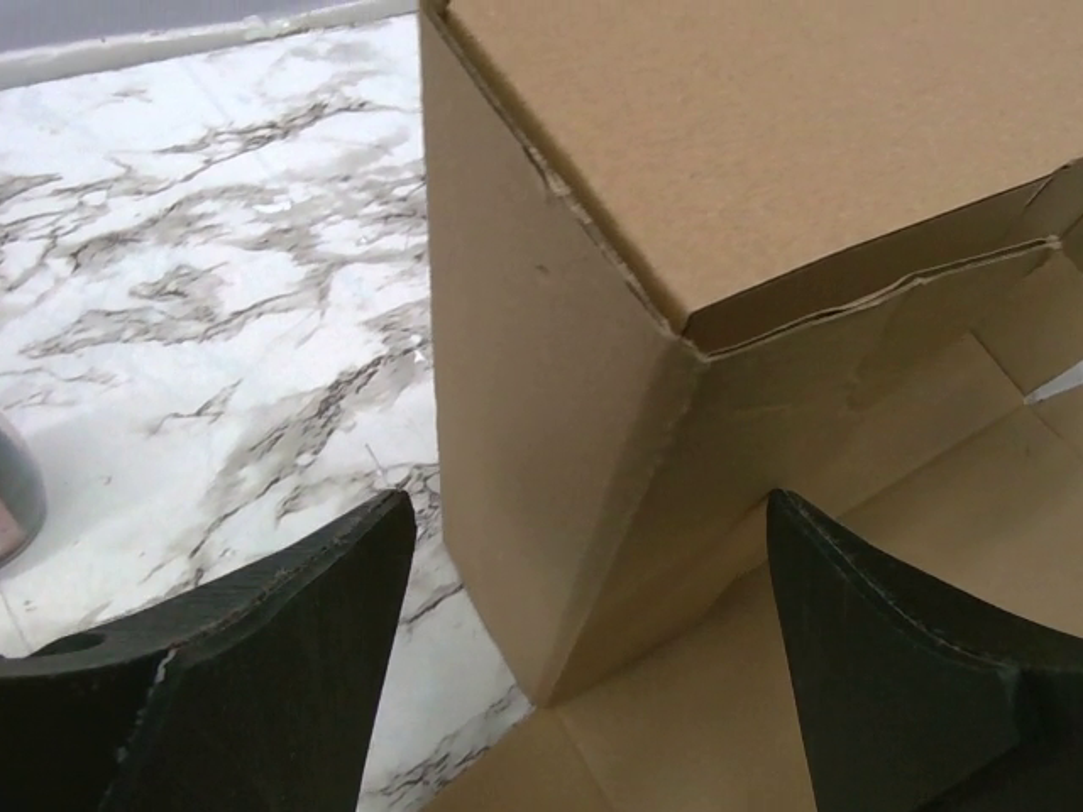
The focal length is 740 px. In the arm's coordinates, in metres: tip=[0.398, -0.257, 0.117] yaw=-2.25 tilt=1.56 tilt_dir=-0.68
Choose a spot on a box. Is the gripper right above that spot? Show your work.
Box: at (777, 219)
Where the gripper would land: (587, 506)
Gap right in the picture ≈ 0.011 m
Gap up in the picture ≈ -0.010 m, after correcting for the viewing angle (in raw pixels, the point is above the landing spot)
Picture right, in the arm's axes = (cos(yaw), sin(yaw)) = (cos(-2.25), sin(-2.25)) = (-0.628, -0.778)
Picture up, in the arm's axes = (-sin(yaw), cos(yaw)) = (0.778, -0.628)
Move = gap right × picture right + gap up × picture up = 0.011 × (-0.628, -0.778) + (-0.010) × (0.778, -0.628) = (-0.015, -0.002) m
Target = tip + move = (0.398, -0.257) + (-0.015, -0.002) = (0.383, -0.259) m
Length of the move = √((-0.015)² + (-0.002)²) = 0.015 m
Lined up (within 0.02 m)? 0.015 < 0.02, so yes
